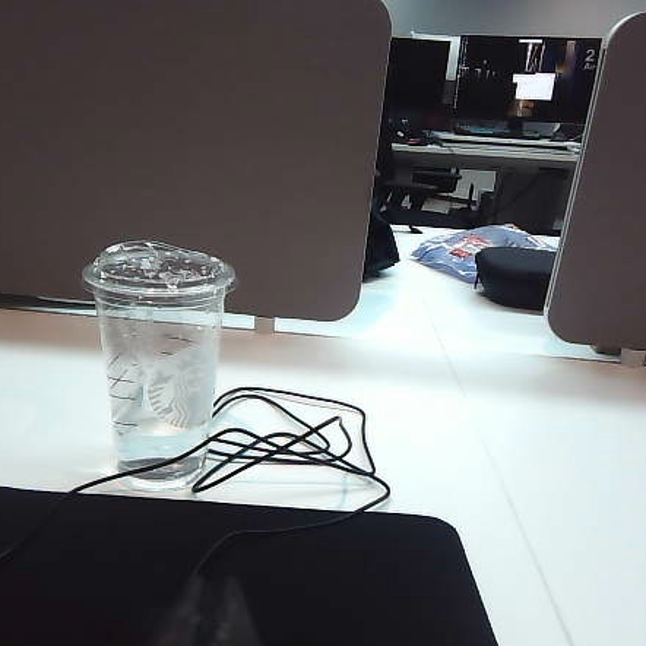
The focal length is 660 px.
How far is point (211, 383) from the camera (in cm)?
44.8
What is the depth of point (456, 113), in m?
3.514
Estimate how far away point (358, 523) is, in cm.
41.8
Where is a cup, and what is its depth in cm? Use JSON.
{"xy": [158, 293], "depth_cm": 39.1}
